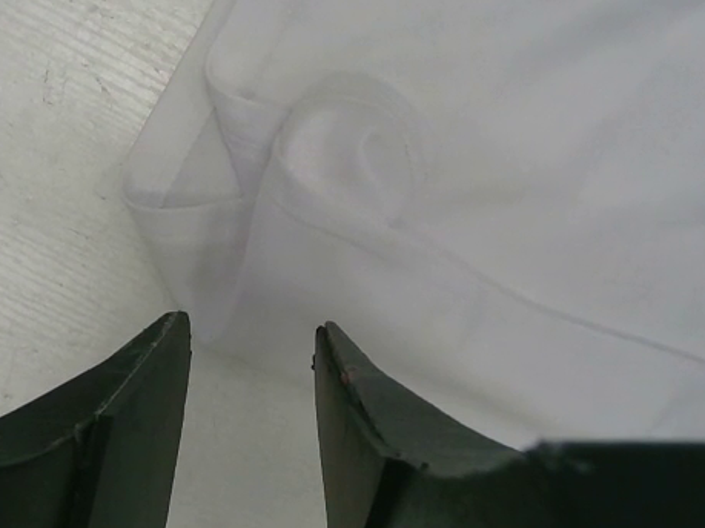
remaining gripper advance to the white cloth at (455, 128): 0.100 metres
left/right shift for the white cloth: 0.072 metres to the right
